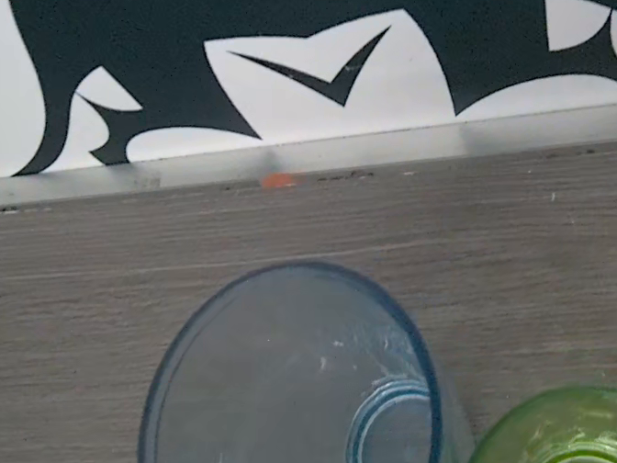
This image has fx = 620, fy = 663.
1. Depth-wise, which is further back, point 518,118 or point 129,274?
Point 129,274.
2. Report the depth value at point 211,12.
30.5 cm.
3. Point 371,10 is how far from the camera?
28.4 cm.
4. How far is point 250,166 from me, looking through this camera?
39.6 cm.
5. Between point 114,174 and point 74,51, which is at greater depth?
Point 114,174.
